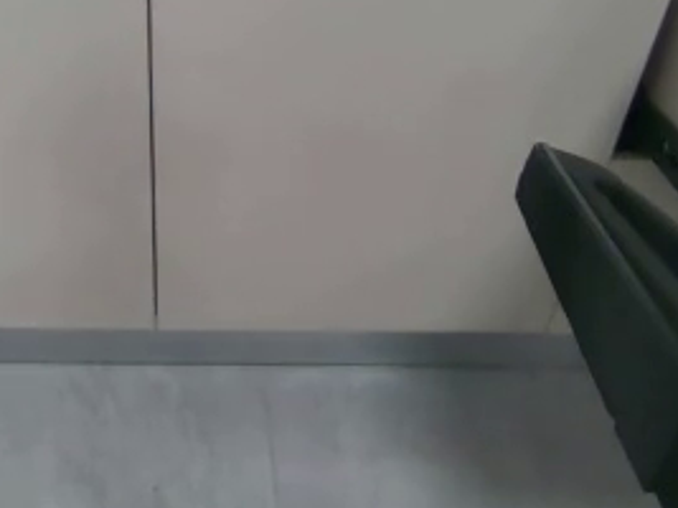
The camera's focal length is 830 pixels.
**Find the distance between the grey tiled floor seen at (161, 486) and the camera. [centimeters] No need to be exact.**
86

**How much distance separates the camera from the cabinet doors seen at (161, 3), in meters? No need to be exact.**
0.63

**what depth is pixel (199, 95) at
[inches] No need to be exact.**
27

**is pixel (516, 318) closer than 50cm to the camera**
No.

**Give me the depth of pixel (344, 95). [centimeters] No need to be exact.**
72

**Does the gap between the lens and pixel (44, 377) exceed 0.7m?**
Yes.

